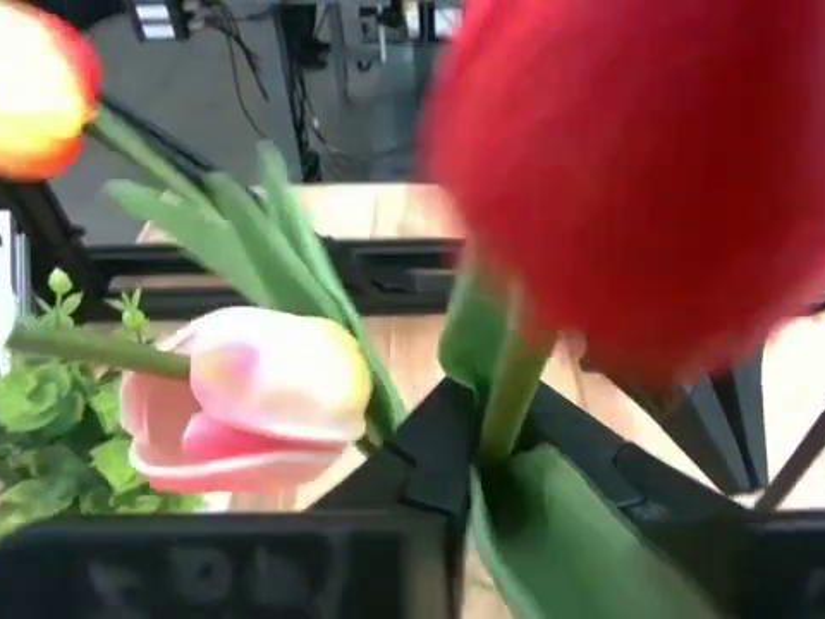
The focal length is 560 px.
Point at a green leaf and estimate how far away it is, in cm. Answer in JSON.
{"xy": [110, 453], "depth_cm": 20.3}
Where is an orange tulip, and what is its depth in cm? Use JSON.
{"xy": [2, 66], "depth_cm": 10.9}
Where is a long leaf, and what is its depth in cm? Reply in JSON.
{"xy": [576, 566], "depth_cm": 6.9}
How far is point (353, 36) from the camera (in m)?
2.55
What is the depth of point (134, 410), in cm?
9.0
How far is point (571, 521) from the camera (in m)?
0.07
